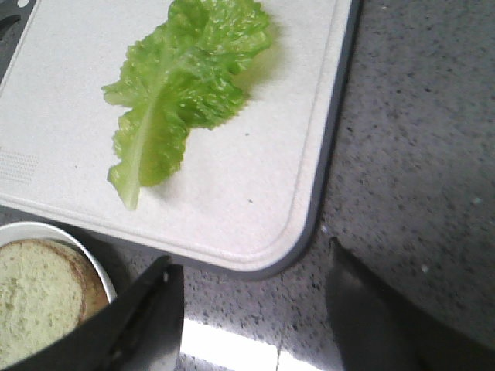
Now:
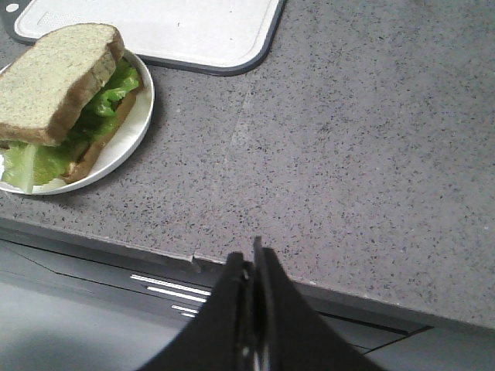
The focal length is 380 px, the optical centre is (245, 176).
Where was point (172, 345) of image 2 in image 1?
on the gripper
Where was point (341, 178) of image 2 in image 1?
out of view
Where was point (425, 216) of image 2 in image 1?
out of view
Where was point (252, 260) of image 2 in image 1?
on the gripper
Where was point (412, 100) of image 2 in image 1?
out of view
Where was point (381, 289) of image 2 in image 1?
out of view
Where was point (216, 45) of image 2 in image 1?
[227, 217]
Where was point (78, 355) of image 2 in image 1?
out of view
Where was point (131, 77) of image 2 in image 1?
hidden
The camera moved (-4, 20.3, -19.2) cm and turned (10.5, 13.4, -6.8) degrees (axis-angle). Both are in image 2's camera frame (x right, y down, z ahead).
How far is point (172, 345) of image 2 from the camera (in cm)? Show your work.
Same point in image 1: it moves with the camera, so can't triangulate
Estimated depth ≈ 6.8 cm
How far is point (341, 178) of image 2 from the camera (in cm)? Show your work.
Same point in image 1: out of view, so can't triangulate
Estimated depth ≈ 33.0 cm
